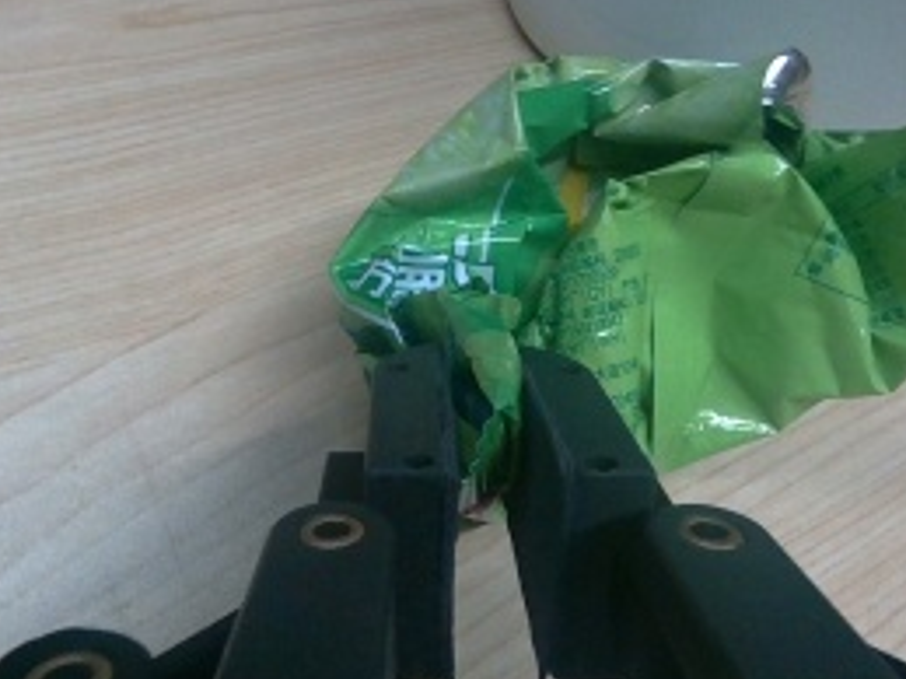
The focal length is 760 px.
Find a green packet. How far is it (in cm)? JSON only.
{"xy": [624, 222], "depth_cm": 11.1}
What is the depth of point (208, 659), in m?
0.066
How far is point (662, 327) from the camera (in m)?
0.117
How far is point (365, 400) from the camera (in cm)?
15.2
